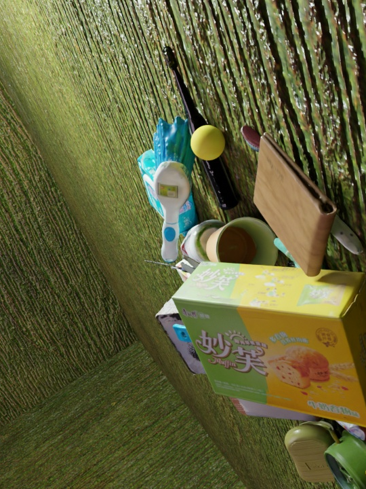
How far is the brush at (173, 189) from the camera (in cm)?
89.5
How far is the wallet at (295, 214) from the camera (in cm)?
60.4
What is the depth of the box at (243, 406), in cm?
96.5
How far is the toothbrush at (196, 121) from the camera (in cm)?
75.6
